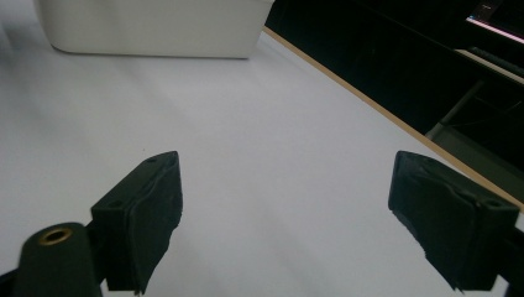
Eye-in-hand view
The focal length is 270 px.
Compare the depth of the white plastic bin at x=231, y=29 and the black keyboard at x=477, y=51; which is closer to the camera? Pretty sure it's the white plastic bin.
